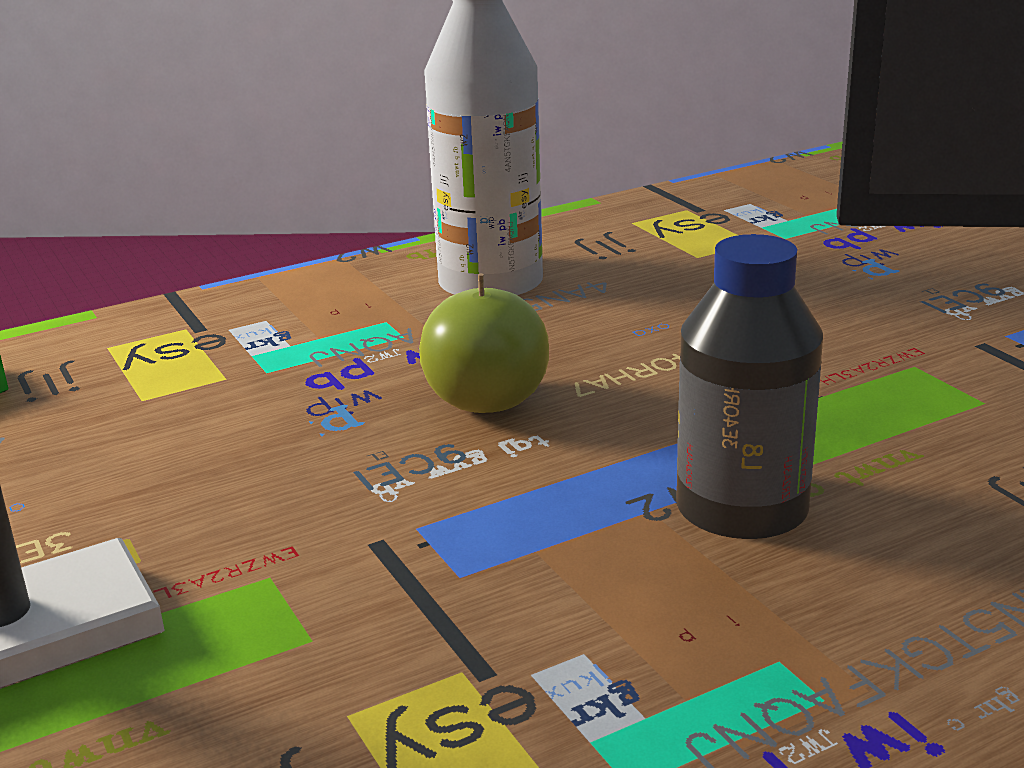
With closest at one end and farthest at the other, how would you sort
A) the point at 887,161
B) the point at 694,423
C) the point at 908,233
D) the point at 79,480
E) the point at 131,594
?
1. the point at 887,161
2. the point at 131,594
3. the point at 694,423
4. the point at 79,480
5. the point at 908,233

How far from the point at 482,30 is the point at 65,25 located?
2.448m

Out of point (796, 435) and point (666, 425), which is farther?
point (666, 425)

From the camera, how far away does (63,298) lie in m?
2.745

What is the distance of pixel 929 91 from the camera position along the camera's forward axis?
420 mm

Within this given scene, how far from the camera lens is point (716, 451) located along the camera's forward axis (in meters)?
0.498

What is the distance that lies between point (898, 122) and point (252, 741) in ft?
0.950

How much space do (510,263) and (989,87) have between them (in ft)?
1.117

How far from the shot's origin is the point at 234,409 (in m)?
0.622

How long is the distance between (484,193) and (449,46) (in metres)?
0.078

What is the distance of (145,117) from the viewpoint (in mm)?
2929

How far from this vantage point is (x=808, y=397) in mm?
491

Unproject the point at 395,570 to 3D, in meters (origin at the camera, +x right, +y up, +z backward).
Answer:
(-0.045, -0.071, -0.501)

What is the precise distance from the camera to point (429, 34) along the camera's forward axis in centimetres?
280.7

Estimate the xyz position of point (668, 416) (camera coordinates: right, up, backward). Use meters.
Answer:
(0.072, -0.015, -0.601)

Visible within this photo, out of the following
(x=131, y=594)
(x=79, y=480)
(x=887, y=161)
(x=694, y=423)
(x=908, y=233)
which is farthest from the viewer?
(x=908, y=233)

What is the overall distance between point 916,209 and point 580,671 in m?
0.193

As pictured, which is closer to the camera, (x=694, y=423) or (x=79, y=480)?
(x=694, y=423)

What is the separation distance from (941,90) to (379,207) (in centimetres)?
263.3

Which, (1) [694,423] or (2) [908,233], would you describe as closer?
(1) [694,423]

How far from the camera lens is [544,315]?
0.705 m

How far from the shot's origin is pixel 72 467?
57.9cm

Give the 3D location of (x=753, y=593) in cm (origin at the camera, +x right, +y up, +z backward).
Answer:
(8.9, -7.7, -48.0)
